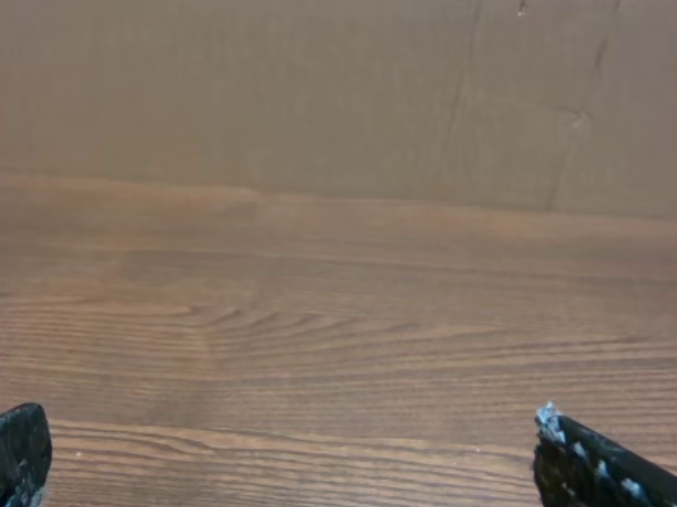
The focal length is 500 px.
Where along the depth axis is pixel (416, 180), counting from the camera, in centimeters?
The depth is 62.8 cm.
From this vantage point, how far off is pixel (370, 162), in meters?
Approximately 0.613 m.
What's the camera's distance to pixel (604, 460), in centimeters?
It's 7.9 cm away.
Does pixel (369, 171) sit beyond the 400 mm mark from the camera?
Yes.
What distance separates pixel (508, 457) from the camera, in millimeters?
Roughly 304 mm from the viewpoint.
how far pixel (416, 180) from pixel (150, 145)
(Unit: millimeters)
Somewhere around 330 mm.
